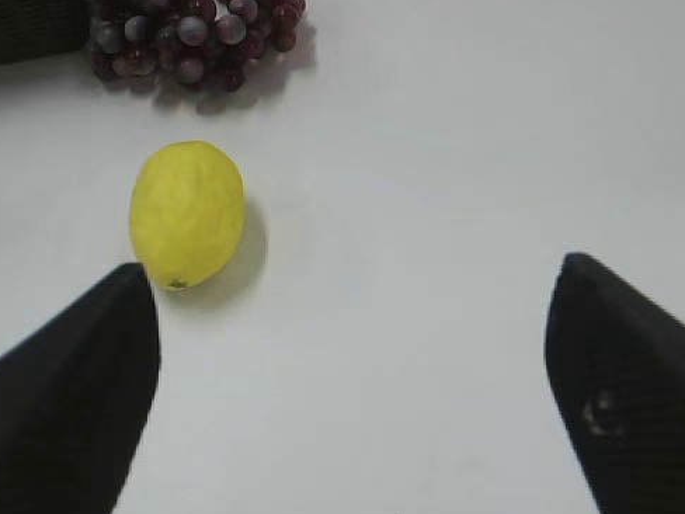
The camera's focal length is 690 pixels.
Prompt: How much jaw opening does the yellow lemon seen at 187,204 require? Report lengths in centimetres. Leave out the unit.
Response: 5.5

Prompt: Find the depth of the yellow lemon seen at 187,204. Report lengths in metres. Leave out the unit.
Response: 0.335

